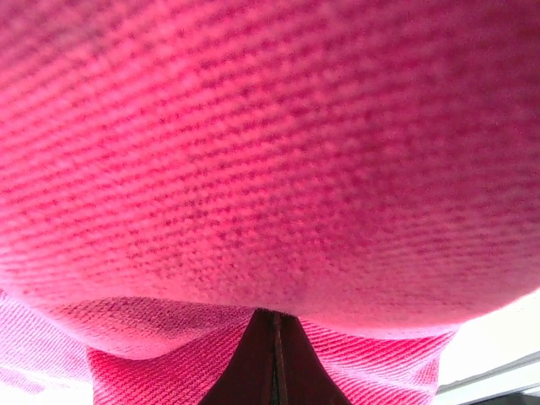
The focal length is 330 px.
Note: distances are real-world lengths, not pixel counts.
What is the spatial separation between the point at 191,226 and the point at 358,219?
0.03m

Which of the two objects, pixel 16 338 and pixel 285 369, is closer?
pixel 285 369

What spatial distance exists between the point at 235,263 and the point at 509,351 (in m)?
0.18

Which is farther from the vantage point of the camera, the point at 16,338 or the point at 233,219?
the point at 16,338

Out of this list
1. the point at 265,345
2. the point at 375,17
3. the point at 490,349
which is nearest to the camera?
the point at 375,17

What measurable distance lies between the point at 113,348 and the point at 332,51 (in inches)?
3.96

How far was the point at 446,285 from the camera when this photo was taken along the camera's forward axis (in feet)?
0.24

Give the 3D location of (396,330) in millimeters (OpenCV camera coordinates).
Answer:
(36, 35, 92)

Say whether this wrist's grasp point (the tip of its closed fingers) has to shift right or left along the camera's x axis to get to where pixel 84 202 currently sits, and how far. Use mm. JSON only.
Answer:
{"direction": "left", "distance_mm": 36}

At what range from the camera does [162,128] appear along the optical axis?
55mm

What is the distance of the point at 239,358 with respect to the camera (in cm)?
6.4

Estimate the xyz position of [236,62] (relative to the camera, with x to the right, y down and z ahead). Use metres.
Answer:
(-0.005, -0.021, 0.049)

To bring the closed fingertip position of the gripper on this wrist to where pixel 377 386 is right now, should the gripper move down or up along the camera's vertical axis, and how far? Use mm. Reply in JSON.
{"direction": "down", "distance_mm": 31}

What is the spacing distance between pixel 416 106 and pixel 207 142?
0.111ft

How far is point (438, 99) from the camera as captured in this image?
50 millimetres

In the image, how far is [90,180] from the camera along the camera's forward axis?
0.06 m

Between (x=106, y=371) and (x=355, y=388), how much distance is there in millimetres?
83

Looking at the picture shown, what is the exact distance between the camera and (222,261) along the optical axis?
69 millimetres

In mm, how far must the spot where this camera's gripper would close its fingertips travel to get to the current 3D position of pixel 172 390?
40

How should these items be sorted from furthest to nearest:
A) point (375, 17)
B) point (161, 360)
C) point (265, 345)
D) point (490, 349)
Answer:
1. point (490, 349)
2. point (161, 360)
3. point (265, 345)
4. point (375, 17)

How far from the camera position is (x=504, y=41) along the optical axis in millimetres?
45

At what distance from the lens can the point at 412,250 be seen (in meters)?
0.07

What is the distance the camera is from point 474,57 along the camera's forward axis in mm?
47

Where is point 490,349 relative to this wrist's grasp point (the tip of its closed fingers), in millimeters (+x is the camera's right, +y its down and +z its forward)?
(112, 41, 72)

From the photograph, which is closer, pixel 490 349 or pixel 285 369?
pixel 285 369

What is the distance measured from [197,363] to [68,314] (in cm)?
4.1

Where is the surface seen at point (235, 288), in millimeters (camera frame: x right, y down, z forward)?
(-8, 19, 75)
